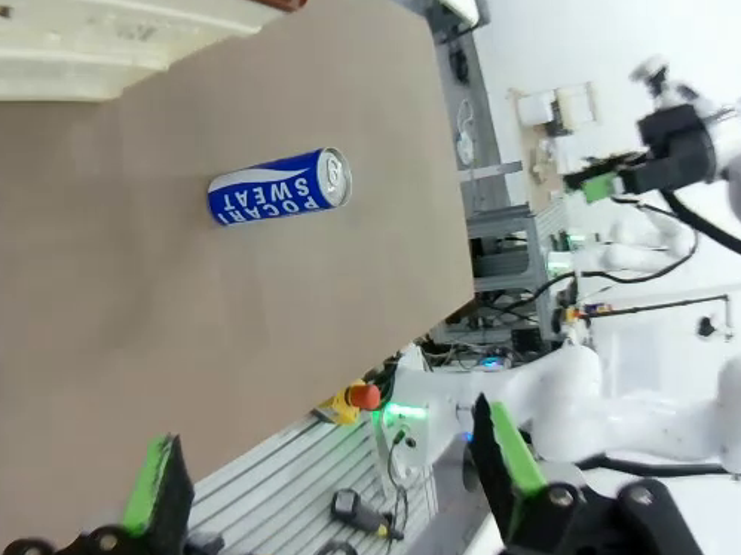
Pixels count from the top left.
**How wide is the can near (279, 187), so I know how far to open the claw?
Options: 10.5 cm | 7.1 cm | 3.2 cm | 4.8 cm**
4.8 cm

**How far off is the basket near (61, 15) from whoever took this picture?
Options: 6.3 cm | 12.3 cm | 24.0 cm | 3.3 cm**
24.0 cm

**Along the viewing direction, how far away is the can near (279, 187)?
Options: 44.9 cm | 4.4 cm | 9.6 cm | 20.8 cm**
44.9 cm

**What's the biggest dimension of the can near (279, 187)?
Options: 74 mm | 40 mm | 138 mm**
138 mm

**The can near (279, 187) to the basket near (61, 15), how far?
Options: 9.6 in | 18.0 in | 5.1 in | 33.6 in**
9.6 in

